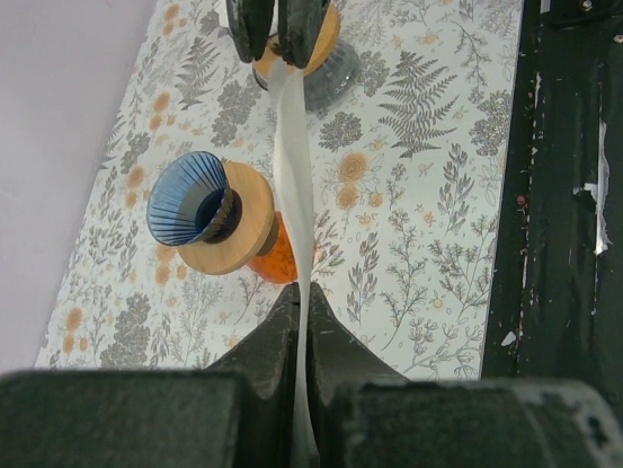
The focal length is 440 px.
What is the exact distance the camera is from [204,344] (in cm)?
58.7

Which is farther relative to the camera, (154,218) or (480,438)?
(154,218)

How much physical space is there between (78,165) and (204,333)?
43.7cm

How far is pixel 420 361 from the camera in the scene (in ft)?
1.48

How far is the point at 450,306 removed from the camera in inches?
17.90

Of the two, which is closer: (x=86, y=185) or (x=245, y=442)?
(x=245, y=442)

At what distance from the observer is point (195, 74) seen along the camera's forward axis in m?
0.78

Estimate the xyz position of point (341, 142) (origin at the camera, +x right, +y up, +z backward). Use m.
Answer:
(0.040, 0.120, -0.581)

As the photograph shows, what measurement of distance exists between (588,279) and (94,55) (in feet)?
2.85

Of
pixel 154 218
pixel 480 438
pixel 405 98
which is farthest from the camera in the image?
pixel 405 98

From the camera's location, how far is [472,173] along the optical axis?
48.7 centimetres

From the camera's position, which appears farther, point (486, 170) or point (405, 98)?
point (405, 98)

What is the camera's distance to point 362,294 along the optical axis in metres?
0.50

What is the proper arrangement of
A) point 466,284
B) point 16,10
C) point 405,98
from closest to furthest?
point 466,284 < point 405,98 < point 16,10

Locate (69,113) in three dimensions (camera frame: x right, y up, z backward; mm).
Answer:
(-434, 216, -783)

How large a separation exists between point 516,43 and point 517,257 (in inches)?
10.01

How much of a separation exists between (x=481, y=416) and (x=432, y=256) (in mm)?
463

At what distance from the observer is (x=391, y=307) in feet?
1.58

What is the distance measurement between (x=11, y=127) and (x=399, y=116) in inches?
24.11

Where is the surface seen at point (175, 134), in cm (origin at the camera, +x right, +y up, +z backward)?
(-23.3, 16.9, -75.1)

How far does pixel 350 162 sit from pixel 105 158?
515 millimetres

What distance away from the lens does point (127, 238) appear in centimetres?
72.7

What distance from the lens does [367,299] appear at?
1.636ft
